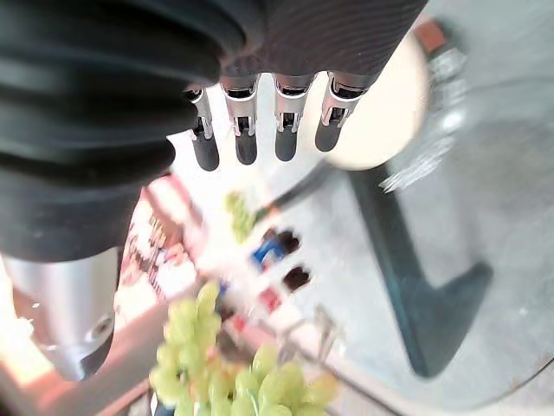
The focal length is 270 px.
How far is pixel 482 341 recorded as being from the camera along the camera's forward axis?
0.850m

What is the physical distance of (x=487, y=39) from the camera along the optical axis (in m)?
0.541

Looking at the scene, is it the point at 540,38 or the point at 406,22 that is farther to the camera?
the point at 540,38

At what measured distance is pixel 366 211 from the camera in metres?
0.476

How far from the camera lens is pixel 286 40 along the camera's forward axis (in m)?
0.073

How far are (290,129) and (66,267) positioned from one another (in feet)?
0.396

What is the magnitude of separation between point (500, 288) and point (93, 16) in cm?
97.6

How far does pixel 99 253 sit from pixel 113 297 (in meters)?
0.020

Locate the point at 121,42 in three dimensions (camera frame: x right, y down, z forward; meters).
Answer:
(-0.022, -0.029, 0.044)

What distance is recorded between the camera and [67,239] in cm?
5.5

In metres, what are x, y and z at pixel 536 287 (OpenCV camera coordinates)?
(0.662, 0.154, 0.671)

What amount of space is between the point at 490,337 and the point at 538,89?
26.91 inches

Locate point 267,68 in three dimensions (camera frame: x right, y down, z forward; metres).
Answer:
(0.001, -0.047, 0.085)

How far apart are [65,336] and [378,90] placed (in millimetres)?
397

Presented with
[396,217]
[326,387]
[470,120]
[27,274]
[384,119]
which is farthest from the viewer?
[470,120]

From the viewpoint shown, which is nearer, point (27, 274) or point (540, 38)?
point (27, 274)

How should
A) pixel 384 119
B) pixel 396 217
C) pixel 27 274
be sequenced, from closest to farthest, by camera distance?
pixel 27 274 → pixel 384 119 → pixel 396 217

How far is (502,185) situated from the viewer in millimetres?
635

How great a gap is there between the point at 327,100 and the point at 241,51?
0.075 metres

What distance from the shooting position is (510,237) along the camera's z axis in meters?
0.668

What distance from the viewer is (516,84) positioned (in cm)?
54.0

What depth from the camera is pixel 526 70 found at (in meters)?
0.519
